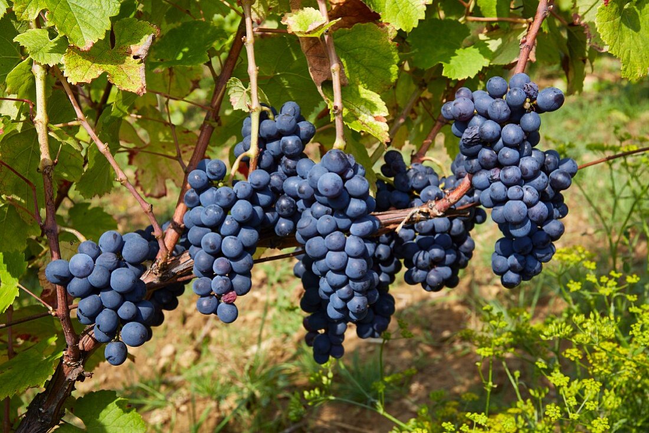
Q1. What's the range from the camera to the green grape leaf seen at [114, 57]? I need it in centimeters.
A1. about 73.0 cm

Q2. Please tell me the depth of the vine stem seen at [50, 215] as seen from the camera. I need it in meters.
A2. about 0.707 m

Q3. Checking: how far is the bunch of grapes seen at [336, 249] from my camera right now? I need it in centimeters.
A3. about 69.9 cm

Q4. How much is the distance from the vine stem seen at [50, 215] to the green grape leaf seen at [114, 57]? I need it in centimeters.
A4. about 13.1 cm

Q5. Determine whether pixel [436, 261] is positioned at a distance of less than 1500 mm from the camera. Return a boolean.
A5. true

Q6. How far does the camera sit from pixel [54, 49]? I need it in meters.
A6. about 0.711 m

